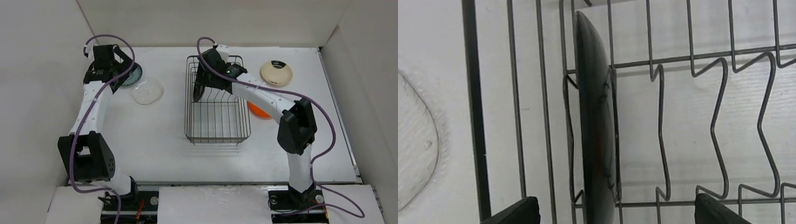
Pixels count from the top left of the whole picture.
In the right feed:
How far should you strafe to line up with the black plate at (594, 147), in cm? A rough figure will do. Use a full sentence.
The side offset from the fingertips to the black plate at (594, 147) works out to 1 cm to the left.

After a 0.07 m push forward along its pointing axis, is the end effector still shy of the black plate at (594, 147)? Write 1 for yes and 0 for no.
0

